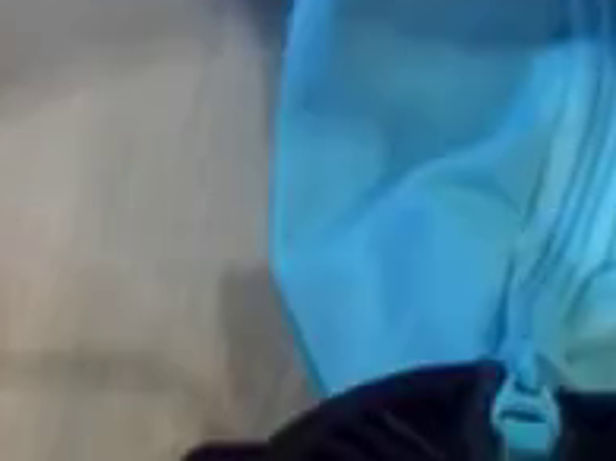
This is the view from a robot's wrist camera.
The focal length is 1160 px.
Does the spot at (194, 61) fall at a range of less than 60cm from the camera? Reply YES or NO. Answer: YES
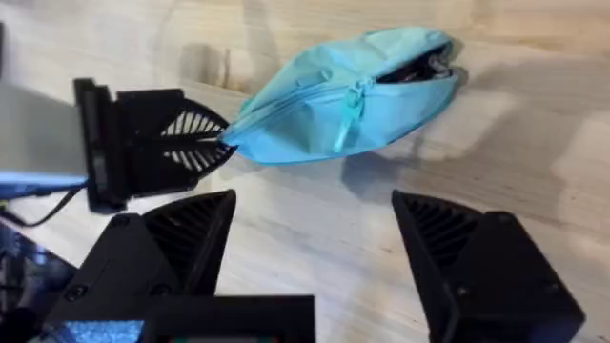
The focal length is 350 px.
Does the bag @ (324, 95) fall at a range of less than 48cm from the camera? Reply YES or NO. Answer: YES
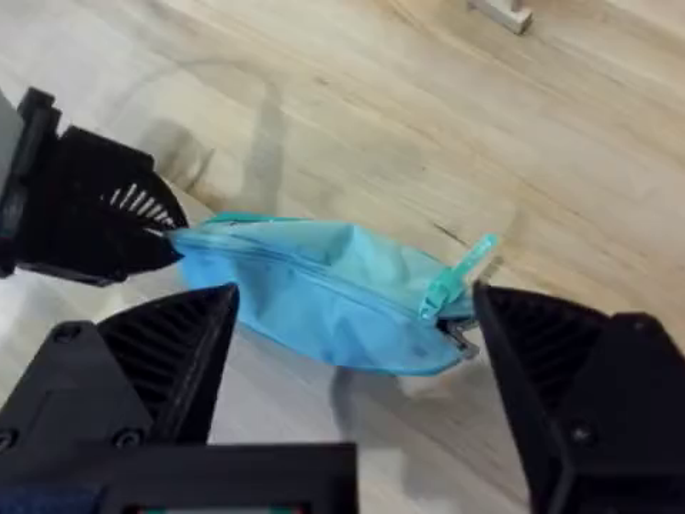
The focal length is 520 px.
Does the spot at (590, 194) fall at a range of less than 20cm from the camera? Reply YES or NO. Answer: NO
